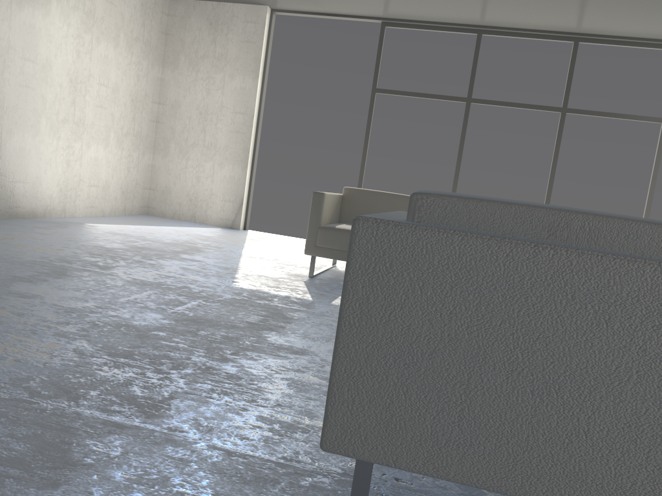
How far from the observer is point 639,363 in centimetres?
92

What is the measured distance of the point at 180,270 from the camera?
3.51m

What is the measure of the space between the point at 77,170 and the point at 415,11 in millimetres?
3680

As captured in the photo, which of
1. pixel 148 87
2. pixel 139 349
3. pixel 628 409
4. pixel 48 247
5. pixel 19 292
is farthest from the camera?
pixel 148 87

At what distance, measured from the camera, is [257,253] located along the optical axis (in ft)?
15.8

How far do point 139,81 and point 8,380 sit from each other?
17.4 ft

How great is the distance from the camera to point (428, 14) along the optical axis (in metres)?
5.82

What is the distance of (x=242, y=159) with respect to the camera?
6.49 meters

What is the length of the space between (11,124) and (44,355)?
11.7 feet

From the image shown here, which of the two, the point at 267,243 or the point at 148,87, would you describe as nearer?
the point at 267,243

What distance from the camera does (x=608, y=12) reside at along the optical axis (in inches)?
200

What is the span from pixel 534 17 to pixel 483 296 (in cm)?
533

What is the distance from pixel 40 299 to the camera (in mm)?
2398

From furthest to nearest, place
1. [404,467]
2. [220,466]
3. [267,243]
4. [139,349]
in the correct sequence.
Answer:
[267,243] → [139,349] → [220,466] → [404,467]

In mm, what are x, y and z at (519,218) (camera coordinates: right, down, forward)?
(331, -52, 1006)

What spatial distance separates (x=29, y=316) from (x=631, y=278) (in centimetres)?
204

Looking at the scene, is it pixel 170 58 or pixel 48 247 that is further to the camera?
pixel 170 58

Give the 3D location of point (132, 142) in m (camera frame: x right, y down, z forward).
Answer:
(-2.18, -1.16, 6.29)

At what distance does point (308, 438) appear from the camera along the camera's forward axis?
57.1 inches

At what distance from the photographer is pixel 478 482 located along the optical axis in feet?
3.25

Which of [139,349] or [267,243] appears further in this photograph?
[267,243]

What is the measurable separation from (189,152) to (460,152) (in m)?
3.07

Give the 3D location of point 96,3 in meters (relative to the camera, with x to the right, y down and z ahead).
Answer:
(-2.20, -2.29, 5.36)
